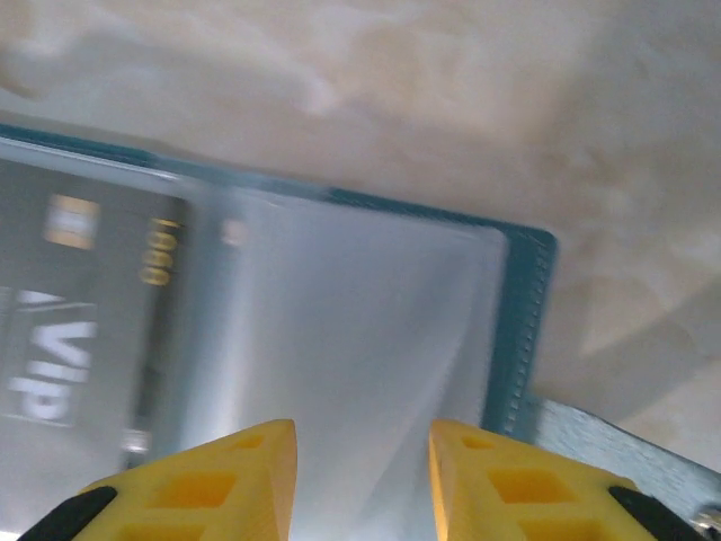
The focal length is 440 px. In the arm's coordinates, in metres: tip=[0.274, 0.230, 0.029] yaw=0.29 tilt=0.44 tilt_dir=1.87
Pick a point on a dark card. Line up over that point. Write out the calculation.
Dark card: pixel (79, 326)
Where the gripper would land: (363, 421)
Gap right in the picture: about -0.065 m
Gap up in the picture: about 0.024 m
Picture right, in the arm's axes = (cos(yaw), sin(yaw)) = (cos(0.29), sin(0.29)) = (0.958, 0.286)
Picture up, in the arm's axes = (-sin(yaw), cos(yaw)) = (-0.286, 0.958)
Move = gap right * picture right + gap up * picture up = -0.065 * (0.958, 0.286) + 0.024 * (-0.286, 0.958) = (-0.069, 0.004) m
New position = tip + move = (0.274, 0.230) + (-0.069, 0.004) = (0.205, 0.234) m
Distance to move = sqrt((-0.069)^2 + 0.004^2) = 0.069 m
Lined up already (within 0.02 m)? 0.069 >= 0.02, so no
